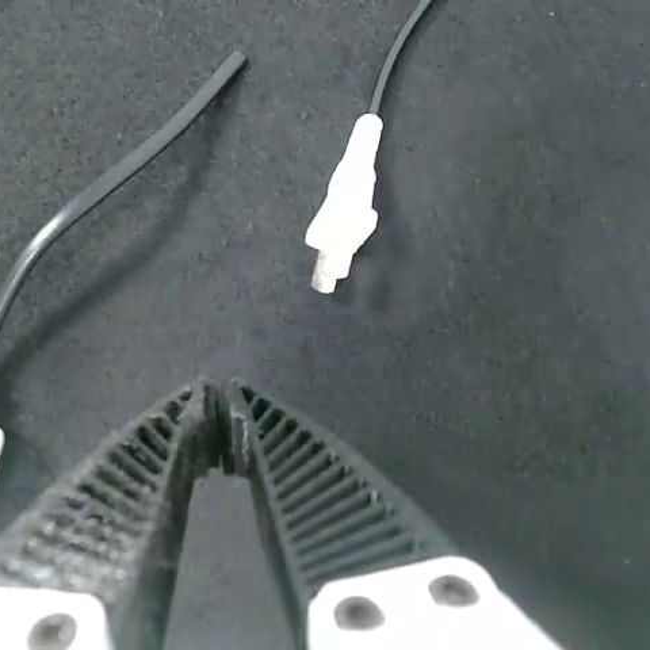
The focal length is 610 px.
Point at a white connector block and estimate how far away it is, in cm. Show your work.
Pixel: (343, 226)
Edges: (314, 287), (379, 146)
Span in pixels = sqrt((379 - 314)^2 + (287 - 146)^2) = 155 px
Physical span: about 4.6 cm
Distance from the camera = focal length * physical span / span in pixels = 610 * 4.6 / 155 = 18.1 cm
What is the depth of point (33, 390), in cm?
16.9
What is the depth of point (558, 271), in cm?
17.6
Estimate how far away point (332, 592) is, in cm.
7.4
